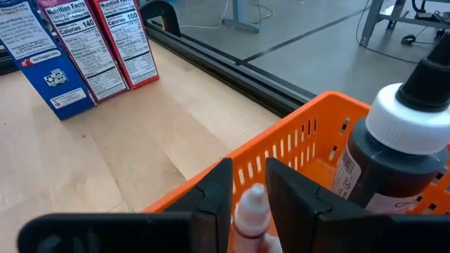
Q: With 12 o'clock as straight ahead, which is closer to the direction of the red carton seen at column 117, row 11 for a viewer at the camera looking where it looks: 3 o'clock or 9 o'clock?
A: 9 o'clock
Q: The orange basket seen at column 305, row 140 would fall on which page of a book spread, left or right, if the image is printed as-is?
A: right
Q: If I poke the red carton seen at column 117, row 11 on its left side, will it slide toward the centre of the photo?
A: yes
